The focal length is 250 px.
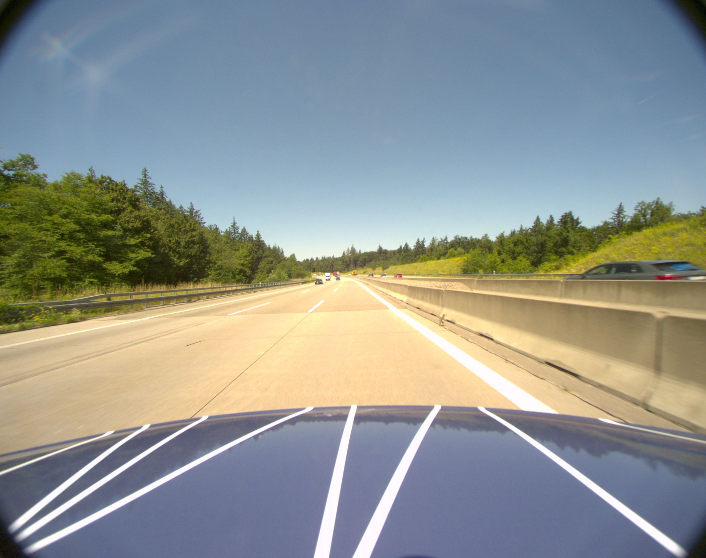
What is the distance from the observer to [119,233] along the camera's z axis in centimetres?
1995

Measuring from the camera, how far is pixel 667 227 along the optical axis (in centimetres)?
2775

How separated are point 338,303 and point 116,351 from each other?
37.3 ft

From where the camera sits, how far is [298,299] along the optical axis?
827 inches

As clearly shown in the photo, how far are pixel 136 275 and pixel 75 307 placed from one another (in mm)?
13472

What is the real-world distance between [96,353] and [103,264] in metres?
19.2

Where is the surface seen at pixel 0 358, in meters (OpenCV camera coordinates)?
(-8.91, 1.93, 6.25)

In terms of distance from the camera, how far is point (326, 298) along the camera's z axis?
811 inches

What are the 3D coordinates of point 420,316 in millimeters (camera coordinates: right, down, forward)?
(2757, 1460, 10369)

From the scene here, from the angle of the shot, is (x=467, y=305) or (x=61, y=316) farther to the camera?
(x=61, y=316)

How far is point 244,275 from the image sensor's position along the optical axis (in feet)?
197

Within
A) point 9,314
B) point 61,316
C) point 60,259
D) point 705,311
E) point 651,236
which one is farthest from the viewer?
point 651,236

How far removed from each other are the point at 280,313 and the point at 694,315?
1313 centimetres

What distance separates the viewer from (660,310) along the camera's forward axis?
581 centimetres

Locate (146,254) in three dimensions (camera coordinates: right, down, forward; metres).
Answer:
(-17.74, -2.32, 21.20)

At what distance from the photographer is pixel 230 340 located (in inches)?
283

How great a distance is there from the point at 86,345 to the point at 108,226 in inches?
768

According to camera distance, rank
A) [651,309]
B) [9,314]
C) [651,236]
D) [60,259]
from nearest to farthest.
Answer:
[651,309] < [9,314] < [60,259] < [651,236]

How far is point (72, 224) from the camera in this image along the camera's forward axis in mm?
19452

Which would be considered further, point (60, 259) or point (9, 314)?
point (60, 259)

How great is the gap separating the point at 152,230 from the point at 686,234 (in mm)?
51622

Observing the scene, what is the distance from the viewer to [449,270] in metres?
71.5
